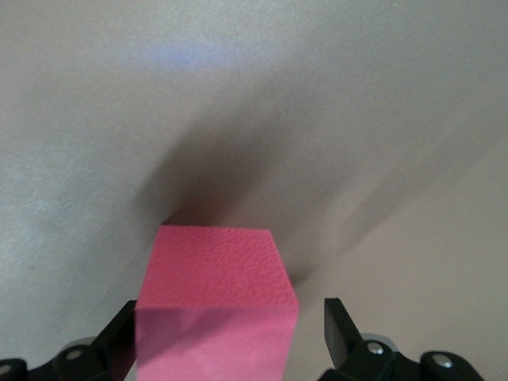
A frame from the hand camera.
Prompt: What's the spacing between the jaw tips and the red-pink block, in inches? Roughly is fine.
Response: 2

